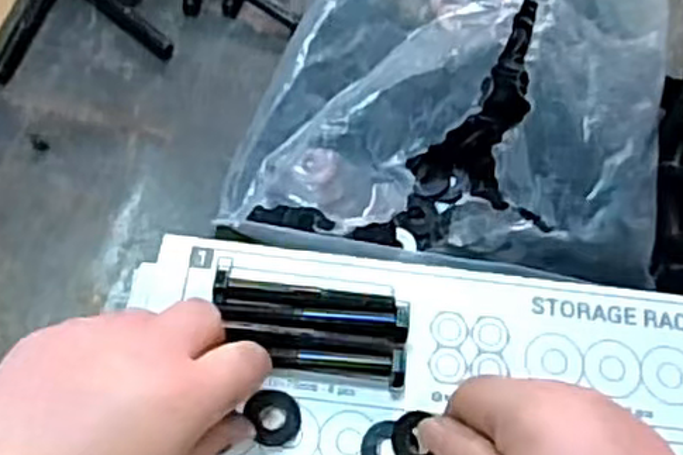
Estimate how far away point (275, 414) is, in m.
0.368
